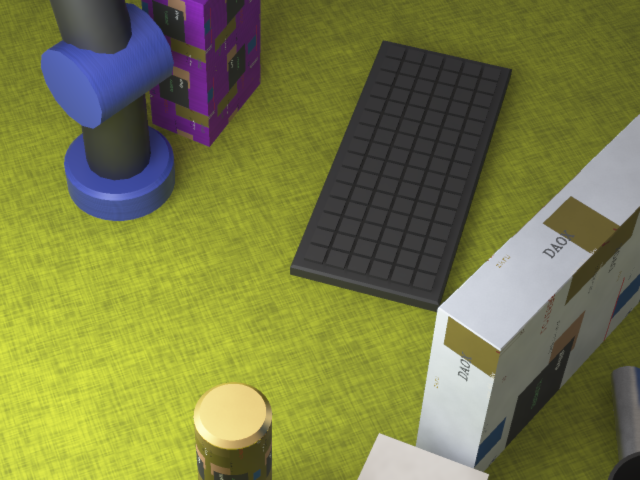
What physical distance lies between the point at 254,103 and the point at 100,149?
0.641 feet

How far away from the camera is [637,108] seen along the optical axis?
51.58 inches

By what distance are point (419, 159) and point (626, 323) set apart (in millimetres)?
238

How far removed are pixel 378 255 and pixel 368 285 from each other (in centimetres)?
3.1

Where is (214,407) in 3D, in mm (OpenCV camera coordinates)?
(-71, 113, 921)

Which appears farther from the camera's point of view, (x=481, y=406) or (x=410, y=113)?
(x=410, y=113)

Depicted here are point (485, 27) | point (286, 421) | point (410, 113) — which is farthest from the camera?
point (485, 27)

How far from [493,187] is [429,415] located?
0.968 ft

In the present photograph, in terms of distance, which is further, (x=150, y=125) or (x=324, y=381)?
(x=150, y=125)

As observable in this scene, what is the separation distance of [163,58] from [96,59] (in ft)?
0.199

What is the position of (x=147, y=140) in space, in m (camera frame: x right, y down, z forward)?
(-0.149, -0.086, 1.179)

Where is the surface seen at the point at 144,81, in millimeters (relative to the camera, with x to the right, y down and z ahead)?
(-142, -128, 1105)

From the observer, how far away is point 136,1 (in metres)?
1.387

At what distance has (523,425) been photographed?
3.508 feet

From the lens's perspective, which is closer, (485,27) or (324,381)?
(324,381)

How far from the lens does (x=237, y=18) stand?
1204 mm

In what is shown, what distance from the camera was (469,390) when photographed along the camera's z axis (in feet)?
3.139

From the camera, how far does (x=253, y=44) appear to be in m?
1.261

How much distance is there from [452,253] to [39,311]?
35.2 centimetres

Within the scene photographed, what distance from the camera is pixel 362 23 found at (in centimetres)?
137.6

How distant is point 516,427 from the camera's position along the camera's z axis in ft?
3.459

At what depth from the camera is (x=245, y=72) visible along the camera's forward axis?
4.165 feet

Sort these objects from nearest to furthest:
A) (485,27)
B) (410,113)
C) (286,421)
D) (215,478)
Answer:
(215,478)
(286,421)
(410,113)
(485,27)
